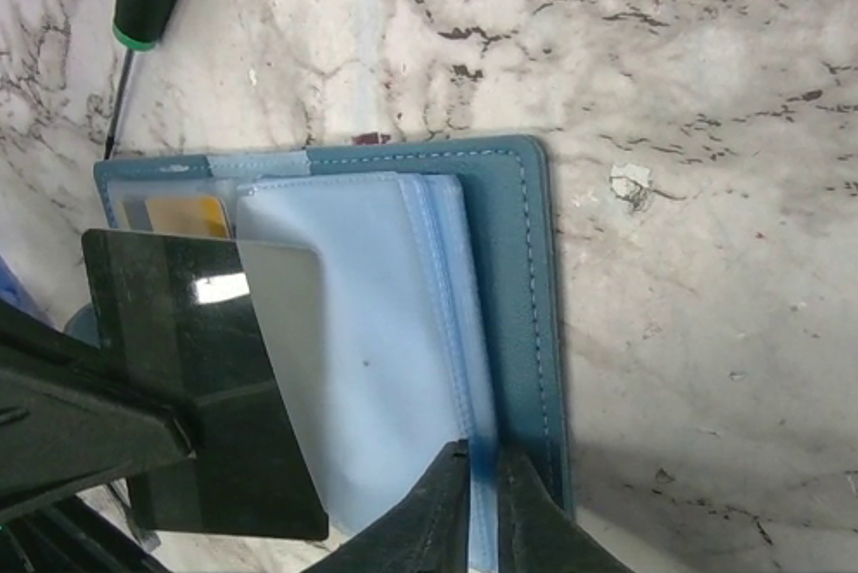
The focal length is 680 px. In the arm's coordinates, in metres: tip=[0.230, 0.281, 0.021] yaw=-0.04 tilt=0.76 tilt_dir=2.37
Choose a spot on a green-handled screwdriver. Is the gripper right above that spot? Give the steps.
Green-handled screwdriver: pixel (134, 16)
Going straight down, the gripper lands at: (488, 460)
Offset right in the picture ~ -0.098 m
Offset up in the picture ~ 0.093 m
Picture right, in the arm's axes = (cos(yaw), sin(yaw)) = (cos(-0.04), sin(-0.04)) = (0.999, -0.040)
Picture up, in the arm's axes = (-sin(yaw), cos(yaw)) = (0.040, 0.999)
Move = offset right * picture right + offset up * picture up = -0.098 * (0.999, -0.040) + 0.093 * (0.040, 0.999) = (-0.094, 0.097) m
Goal = tip + move = (0.230, 0.281) + (-0.094, 0.097) = (0.136, 0.378) m
Distance to move = sqrt((-0.094)**2 + 0.097**2) = 0.135 m
Lined up (within 0.02 m)? 0.135 >= 0.02, so no
